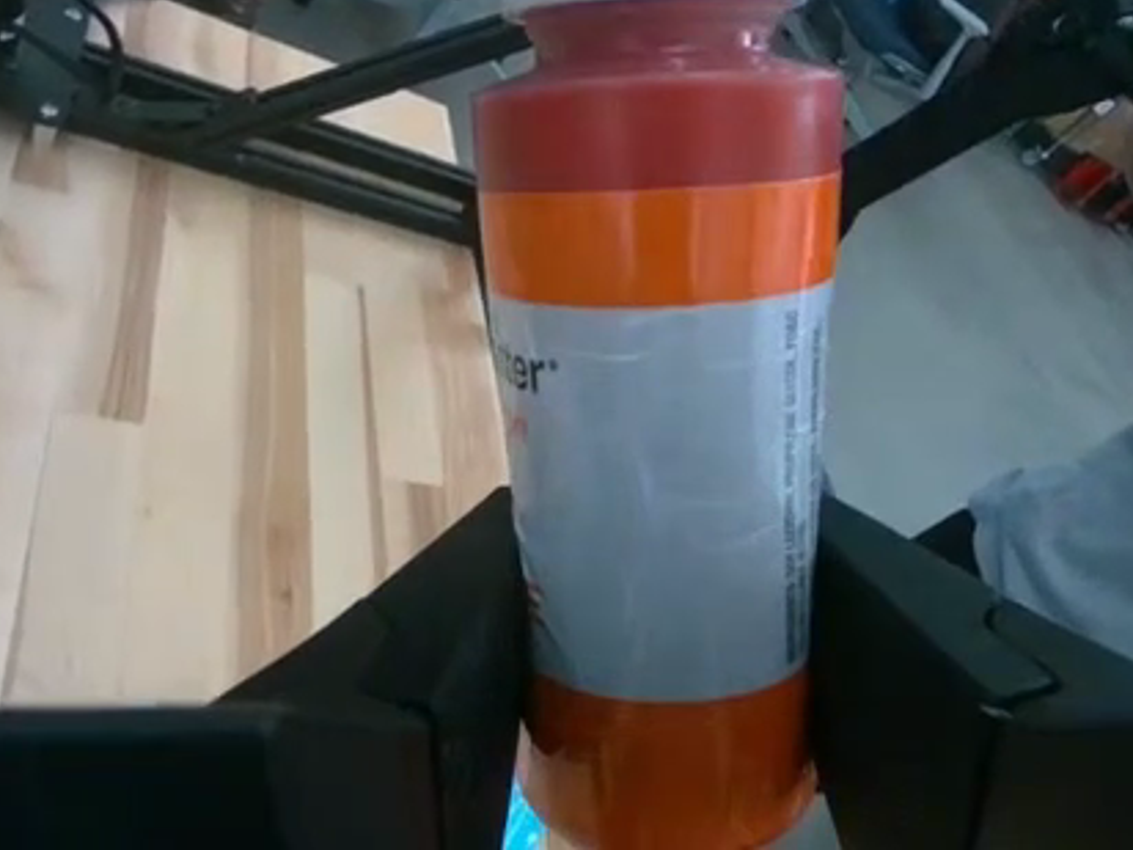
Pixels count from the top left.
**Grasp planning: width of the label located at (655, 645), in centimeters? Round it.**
3 cm

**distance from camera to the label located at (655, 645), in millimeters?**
84 mm

